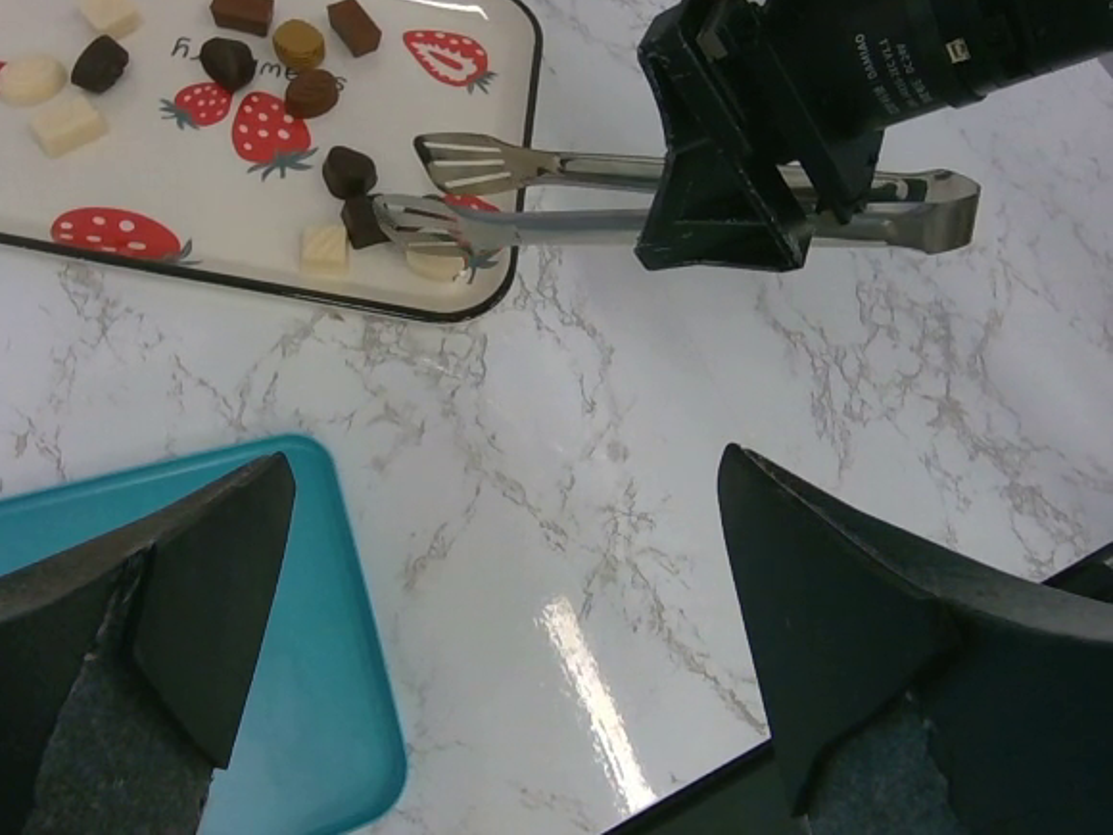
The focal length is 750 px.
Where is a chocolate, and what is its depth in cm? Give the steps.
Pixel: (352, 23)
Edge pixels: (335, 3), (373, 49)
Size in pixels = sqrt((373 - 335)**2 + (49 - 3)**2) = 60 px
Actual size ~ 3.9 cm
Distance = focal length * actual size / size in pixels = 750 * 3.9 / 60 = 48.8 cm
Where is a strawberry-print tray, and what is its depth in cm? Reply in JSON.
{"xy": [202, 187], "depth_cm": 43.4}
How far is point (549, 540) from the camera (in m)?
0.402
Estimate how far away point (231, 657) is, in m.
0.117
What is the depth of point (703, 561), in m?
0.415
